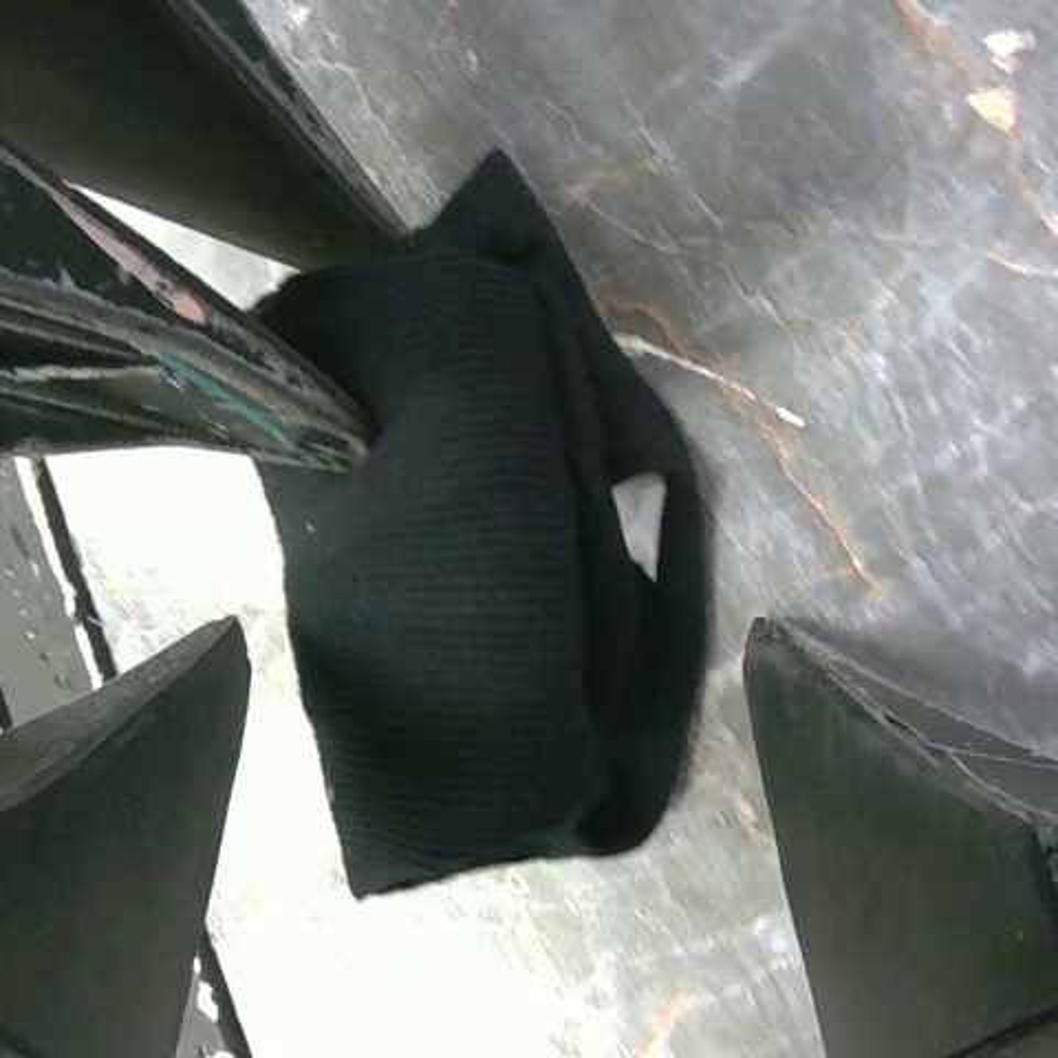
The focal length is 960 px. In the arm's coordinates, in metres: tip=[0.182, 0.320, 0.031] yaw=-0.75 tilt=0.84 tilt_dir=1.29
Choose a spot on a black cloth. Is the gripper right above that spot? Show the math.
Black cloth: pixel (501, 655)
Spot straight below the gripper: (496, 639)
Error right in the image ≈ 0.009 m
Error up in the image ≈ 0.003 m
Image right, in the arm's axes = (cos(yaw), sin(yaw)) = (cos(-0.75), sin(-0.75)) = (0.732, -0.682)
Image up, in the arm's axes = (-sin(yaw), cos(yaw)) = (0.682, 0.732)
Move = error right × image right + error up × image up = 0.009 × (0.732, -0.682) + 0.003 × (0.682, 0.732) = (0.009, -0.004) m
Target = tip + move = (0.182, 0.320) + (0.009, -0.004) = (0.191, 0.316) m
Distance to move = √(0.009² + (-0.004)²) = 0.010 m
Lined up (within 0.02 m)? 0.010 < 0.02, so yes
